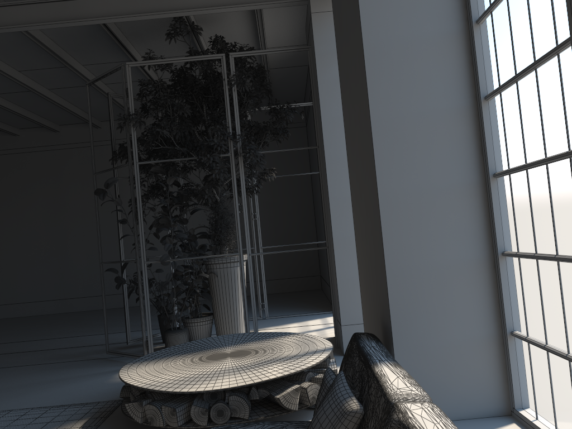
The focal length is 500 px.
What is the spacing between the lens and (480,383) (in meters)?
2.40

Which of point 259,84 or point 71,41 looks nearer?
point 259,84

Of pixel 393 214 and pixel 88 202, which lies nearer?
pixel 393 214

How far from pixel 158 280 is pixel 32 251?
2986 millimetres

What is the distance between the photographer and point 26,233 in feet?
37.4

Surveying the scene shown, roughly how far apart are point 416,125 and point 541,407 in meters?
1.39

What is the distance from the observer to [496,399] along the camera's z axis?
7.87 ft

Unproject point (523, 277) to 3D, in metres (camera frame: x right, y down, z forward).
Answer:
(1.06, 0.28, 2.21)

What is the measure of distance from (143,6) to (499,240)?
4743mm

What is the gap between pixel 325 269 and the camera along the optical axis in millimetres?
9575

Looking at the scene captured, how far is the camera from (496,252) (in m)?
2.40

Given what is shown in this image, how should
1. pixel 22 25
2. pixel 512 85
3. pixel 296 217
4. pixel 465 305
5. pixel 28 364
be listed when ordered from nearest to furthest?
pixel 512 85 < pixel 465 305 < pixel 22 25 < pixel 28 364 < pixel 296 217

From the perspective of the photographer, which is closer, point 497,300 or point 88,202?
point 497,300

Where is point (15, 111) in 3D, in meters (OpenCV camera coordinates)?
(-5.25, -2.00, 9.64)

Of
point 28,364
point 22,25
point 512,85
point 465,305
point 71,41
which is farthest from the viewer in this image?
point 71,41

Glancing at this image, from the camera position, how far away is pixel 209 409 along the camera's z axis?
10.6ft

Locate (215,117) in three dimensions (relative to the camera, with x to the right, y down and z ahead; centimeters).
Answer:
(-91, -125, 637)

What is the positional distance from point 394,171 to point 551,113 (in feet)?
2.49

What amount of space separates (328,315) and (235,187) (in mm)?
3095

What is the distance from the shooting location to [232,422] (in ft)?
10.4

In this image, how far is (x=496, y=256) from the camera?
2.39 m

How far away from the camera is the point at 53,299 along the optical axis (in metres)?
11.3

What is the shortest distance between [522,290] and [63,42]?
277 inches
